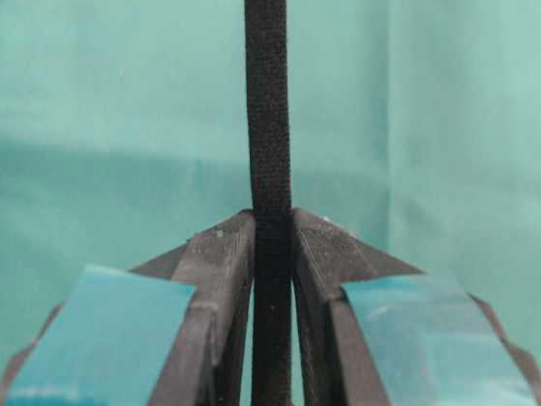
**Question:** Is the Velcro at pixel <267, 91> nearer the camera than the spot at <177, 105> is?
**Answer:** Yes

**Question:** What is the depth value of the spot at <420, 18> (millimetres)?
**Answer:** It's 354 millimetres away.

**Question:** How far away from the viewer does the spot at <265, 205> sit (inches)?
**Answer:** Somewhere near 5.7 inches.

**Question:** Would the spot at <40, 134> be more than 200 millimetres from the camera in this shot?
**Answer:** Yes

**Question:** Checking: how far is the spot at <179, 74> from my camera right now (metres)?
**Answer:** Around 0.321 metres.

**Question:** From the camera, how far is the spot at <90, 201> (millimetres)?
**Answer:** Roughly 290 millimetres.

